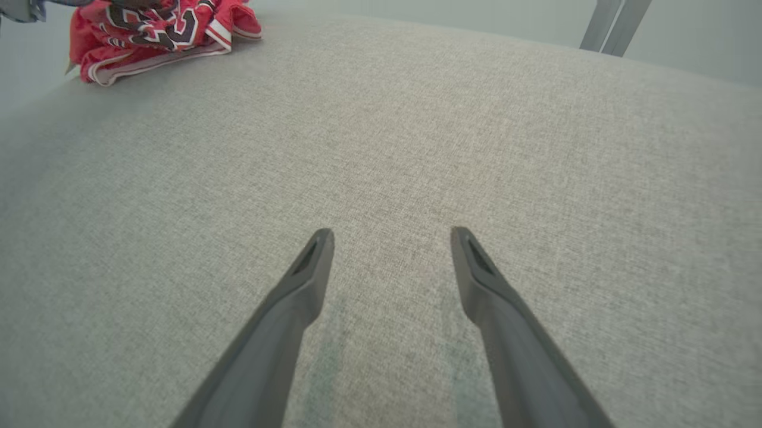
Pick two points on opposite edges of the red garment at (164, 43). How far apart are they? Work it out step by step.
Physical span ≈ 16.4 cm
Endpoints: (70, 43), (231, 43)
Span in the image = 231 - 70 = 161 px
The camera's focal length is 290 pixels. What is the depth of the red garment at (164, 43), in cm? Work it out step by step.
Distance = focal length · physical span / span in the image = 290 · 16.4 / 161 = 29.5 cm
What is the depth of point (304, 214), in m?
0.166
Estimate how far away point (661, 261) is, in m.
0.132
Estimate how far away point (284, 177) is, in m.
0.185
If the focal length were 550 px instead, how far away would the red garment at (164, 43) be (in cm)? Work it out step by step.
Distance = focal length · physical span / span in the image = 550 · 16.4 / 161 = 56.0 cm
